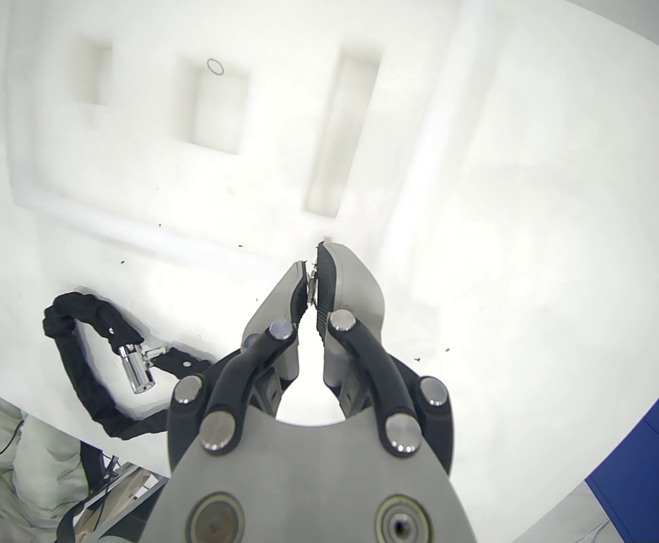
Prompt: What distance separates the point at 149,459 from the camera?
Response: Around 12.9in

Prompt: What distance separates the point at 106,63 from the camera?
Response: Around 5.7in

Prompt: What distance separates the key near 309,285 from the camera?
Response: Around 4.7in

